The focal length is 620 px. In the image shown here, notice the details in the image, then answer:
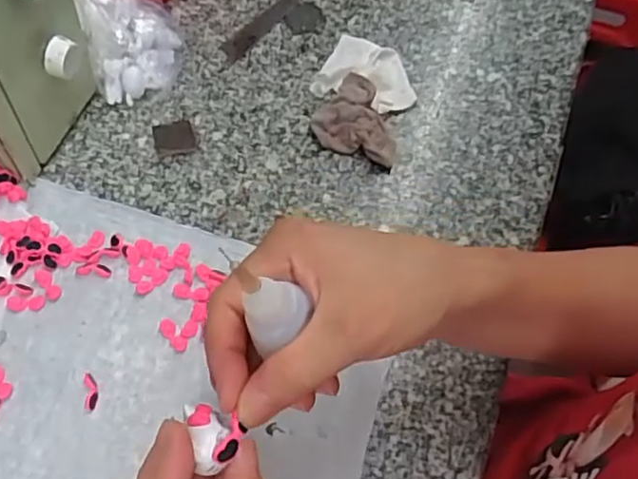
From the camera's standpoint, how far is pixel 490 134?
20.43 inches

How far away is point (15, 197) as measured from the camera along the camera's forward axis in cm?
41.9

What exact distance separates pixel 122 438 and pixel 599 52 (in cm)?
73.1

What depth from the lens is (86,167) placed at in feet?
1.52

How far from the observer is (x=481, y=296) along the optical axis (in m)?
0.27

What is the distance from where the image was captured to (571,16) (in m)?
0.59

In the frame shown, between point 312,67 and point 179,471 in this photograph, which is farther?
point 312,67

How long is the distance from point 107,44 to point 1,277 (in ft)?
0.59

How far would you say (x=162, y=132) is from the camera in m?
0.48

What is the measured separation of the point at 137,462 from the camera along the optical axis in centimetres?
36.1

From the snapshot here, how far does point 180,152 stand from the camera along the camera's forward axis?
0.47 metres

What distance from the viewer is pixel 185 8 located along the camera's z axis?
21.78 inches

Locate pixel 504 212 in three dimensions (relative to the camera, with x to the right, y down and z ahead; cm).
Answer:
(13.7, -1.9, 48.3)

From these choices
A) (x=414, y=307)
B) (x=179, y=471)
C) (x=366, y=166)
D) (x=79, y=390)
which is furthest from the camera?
(x=366, y=166)

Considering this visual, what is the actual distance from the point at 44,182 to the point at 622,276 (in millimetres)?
382

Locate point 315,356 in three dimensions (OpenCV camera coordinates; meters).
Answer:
(-0.002, 0.044, 0.232)

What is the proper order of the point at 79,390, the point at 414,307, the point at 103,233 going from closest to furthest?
the point at 414,307
the point at 79,390
the point at 103,233

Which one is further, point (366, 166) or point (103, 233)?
point (366, 166)

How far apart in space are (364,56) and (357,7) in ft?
0.21

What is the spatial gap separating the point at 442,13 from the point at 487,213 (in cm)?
20.4

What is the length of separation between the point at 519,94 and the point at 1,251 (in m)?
0.42

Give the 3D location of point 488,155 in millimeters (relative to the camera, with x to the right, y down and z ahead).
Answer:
(131, -64, 508)

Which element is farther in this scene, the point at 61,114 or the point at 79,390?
the point at 61,114
